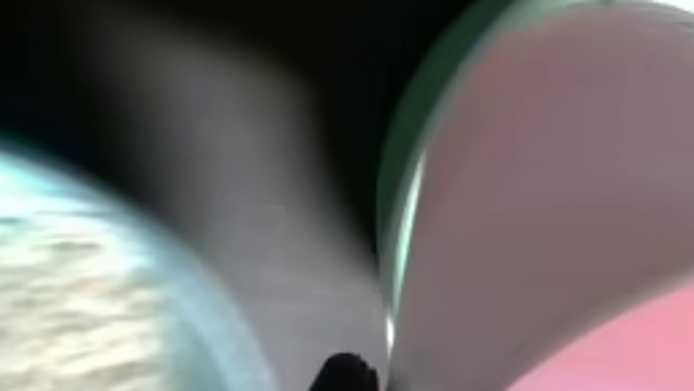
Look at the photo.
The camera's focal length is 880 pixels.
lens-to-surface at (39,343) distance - 166 millimeters.
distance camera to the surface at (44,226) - 160 millimeters.
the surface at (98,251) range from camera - 163 millimeters.
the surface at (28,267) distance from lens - 162 millimeters.
